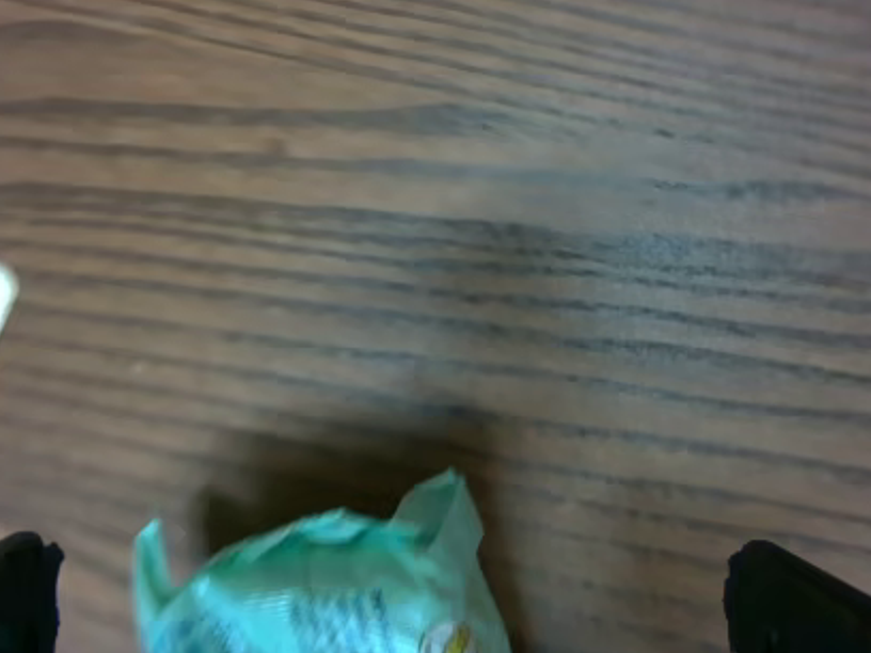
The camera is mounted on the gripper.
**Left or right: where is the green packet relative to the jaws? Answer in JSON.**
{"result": "left"}

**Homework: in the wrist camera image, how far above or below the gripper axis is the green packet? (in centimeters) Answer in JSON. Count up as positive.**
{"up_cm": -2.4}

